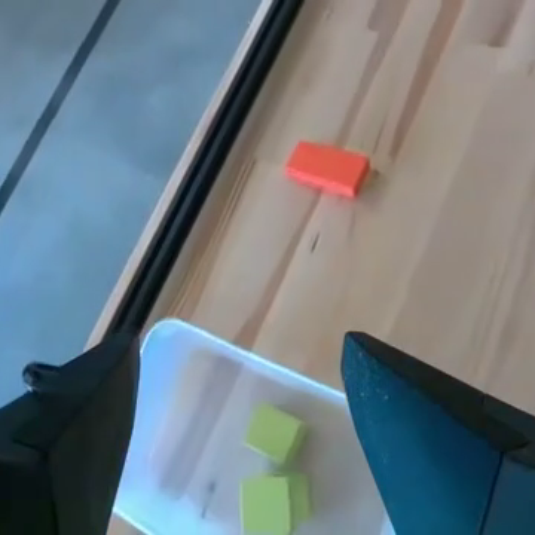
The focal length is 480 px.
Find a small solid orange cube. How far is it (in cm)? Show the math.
Location: (329, 168)
Opposite edges: (289, 159), (364, 178)
Span in pixels = √((364 − 289)² + (178 − 159)²) = 77 px
True span ≈ 6.2 cm
Distance = focal length × true span / span in pixels = 480 × 6.2 / 77 = 38.6 cm
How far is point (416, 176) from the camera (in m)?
0.369
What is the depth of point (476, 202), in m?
0.346
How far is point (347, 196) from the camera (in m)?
0.383
